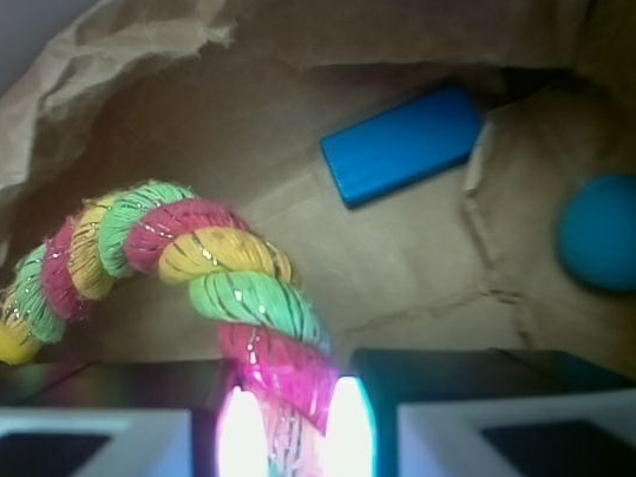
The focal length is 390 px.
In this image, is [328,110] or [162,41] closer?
[162,41]

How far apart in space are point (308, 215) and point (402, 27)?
0.080 metres

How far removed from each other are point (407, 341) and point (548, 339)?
5.3 cm

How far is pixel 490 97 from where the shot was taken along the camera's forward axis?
165 mm

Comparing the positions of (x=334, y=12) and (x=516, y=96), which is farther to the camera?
(x=516, y=96)

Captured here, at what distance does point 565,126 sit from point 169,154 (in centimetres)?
15.6

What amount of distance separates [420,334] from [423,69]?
0.107 m

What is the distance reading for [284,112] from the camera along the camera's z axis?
156 mm

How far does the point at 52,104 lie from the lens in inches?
3.25

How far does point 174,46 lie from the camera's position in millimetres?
97

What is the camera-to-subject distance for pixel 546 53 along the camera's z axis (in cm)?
11.4

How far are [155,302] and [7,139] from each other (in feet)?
0.338

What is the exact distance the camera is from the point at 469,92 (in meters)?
0.164

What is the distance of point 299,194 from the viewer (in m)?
0.170

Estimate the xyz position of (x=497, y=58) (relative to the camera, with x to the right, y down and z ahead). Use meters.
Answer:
(0.054, -0.054, 0.119)

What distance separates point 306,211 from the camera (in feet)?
0.554

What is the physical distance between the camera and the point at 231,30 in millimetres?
106

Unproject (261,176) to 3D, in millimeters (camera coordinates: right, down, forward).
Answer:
(-25, -27, 170)

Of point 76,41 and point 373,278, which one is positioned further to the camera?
point 373,278

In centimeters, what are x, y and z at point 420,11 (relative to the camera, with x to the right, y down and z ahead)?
(2.8, -6.2, 10.7)

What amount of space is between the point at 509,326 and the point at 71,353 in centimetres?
19.1
